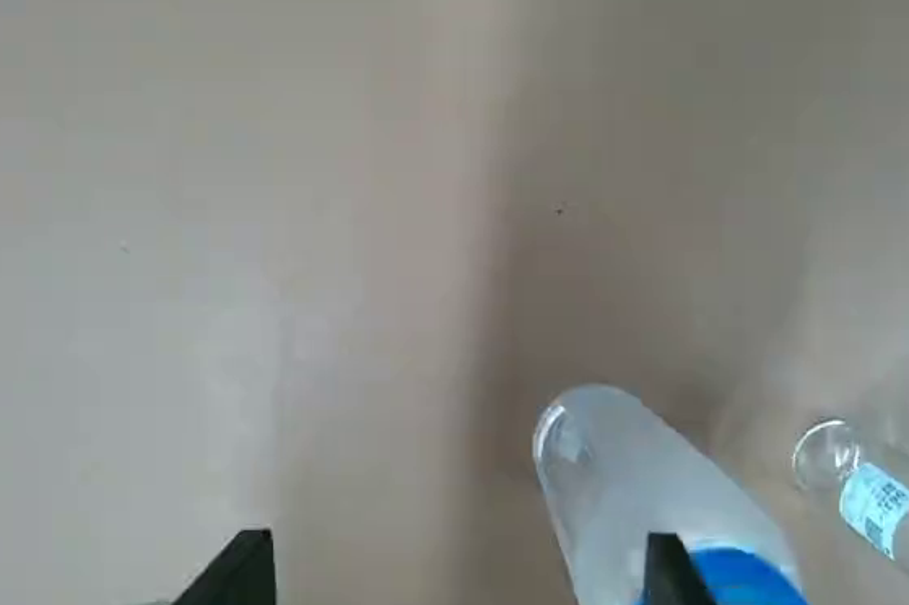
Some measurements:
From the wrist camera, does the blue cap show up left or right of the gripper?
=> right
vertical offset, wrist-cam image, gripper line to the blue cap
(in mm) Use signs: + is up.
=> -40
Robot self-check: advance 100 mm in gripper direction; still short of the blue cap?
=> No
